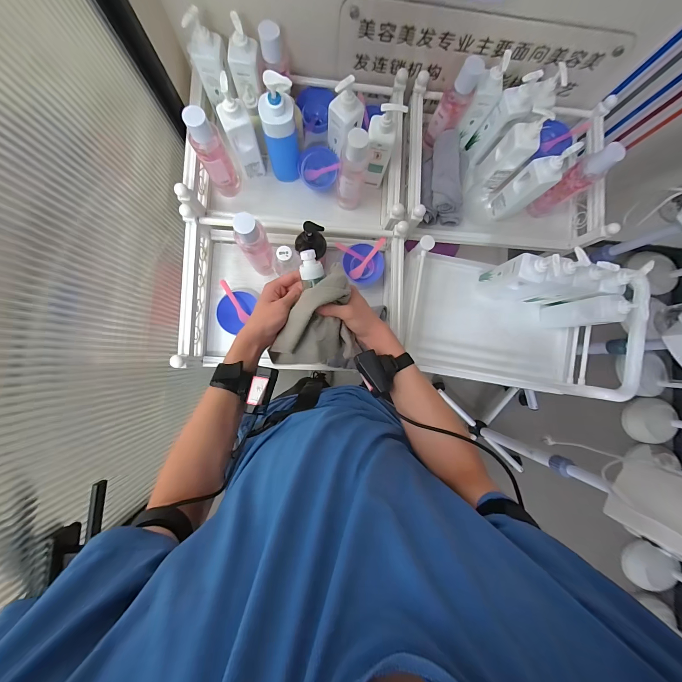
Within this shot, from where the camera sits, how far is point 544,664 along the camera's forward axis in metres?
0.161

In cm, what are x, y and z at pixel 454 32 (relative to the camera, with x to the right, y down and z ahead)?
(22.6, -61.1, 58.1)

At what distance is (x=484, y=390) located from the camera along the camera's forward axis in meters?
1.462

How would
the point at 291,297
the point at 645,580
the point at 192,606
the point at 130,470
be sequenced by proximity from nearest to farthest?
1. the point at 192,606
2. the point at 291,297
3. the point at 130,470
4. the point at 645,580

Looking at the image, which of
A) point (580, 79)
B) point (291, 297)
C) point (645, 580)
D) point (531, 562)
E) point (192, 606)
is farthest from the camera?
point (645, 580)

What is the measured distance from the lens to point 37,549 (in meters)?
0.405

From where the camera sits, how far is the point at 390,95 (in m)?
0.709

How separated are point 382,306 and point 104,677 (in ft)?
2.162

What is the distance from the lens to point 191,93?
2.093ft

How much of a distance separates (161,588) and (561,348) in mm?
911

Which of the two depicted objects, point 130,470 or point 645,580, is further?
point 645,580

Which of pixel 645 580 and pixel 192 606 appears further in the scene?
pixel 645 580

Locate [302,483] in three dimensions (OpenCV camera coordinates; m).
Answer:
(-0.037, 0.135, 0.277)

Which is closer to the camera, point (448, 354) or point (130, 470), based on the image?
point (130, 470)

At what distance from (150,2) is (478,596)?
3.076ft

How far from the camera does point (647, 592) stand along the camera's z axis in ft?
4.345

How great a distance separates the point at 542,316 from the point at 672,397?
1281mm

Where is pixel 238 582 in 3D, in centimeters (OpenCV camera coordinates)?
(-7.2, 16.9, 20.4)

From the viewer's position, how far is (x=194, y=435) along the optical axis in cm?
38.4

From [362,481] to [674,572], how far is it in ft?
6.268

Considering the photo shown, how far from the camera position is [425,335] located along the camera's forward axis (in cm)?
76.1

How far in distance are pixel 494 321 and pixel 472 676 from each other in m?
0.734

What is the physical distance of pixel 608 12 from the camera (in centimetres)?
54.7
